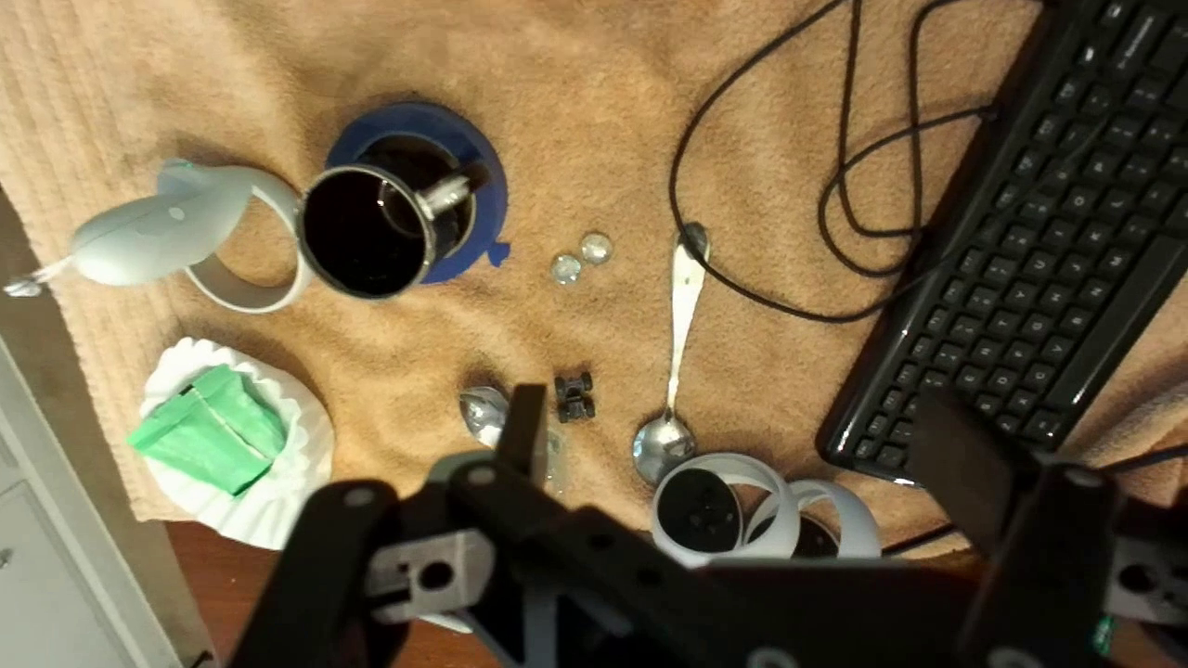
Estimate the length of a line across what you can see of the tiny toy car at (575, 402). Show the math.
Actual size ~ 3.2 cm
Opposite edges: (572, 375), (577, 420)
Apparent size = sqrt((577 - 572)**2 + (420 - 375)**2) = 45 px
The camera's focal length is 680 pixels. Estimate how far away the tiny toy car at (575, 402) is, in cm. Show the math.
Distance = focal length * actual size / apparent size = 680 * 3.2 / 45 = 48.4 cm
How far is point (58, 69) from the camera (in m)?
0.433
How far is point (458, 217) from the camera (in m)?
0.402
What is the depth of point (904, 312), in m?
0.401
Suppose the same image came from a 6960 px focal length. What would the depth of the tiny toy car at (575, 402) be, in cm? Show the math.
Distance = focal length * actual size / apparent size = 6960 * 3.2 / 45 = 494.9 cm
